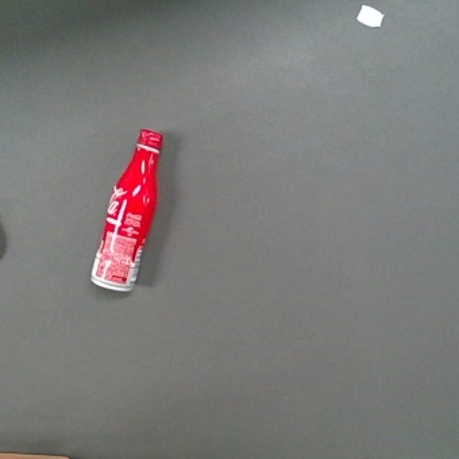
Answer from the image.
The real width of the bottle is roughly 52 mm.
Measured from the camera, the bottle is 592 mm away.
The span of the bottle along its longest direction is 186 mm.
